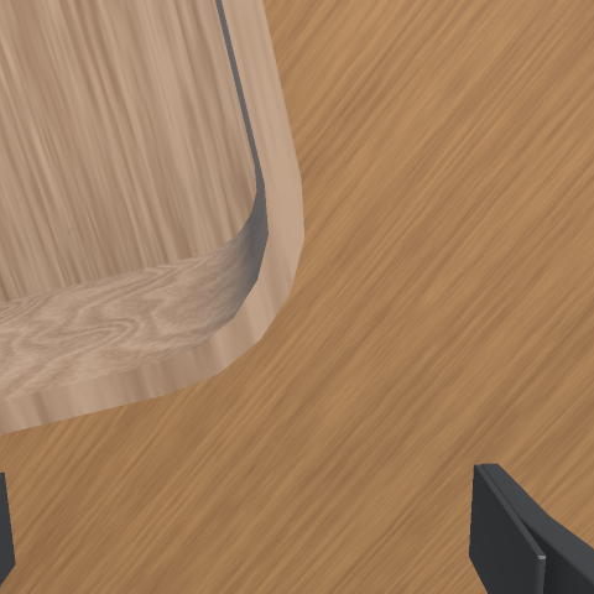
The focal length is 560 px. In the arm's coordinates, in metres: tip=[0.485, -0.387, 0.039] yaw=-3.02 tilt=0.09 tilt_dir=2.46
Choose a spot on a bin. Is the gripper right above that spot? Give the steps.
Bin: at (9, 215)
Where the gripper would land: (242, 401)
Gap right in the picture ≈ -0.063 m
Gap up in the picture ≈ 0.060 m
Picture right, in the arm's axes = (cos(yaw), sin(yaw)) = (cos(-3.02), sin(-3.02)) = (-0.993, -0.121)
Picture up, in the arm's axes = (-sin(yaw), cos(yaw)) = (0.121, -0.993)
Move = gap right × picture right + gap up × picture up = -0.063 × (-0.993, -0.121) + 0.060 × (0.121, -0.993) = (0.070, -0.052) m
Target = tip + move = (0.485, -0.387) + (0.070, -0.052) = (0.555, -0.439) m
Distance to move = √(0.070² + (-0.052)²) = 0.087 m
Lined up (within 0.02 m)? 0.087 ≥ 0.02, so no
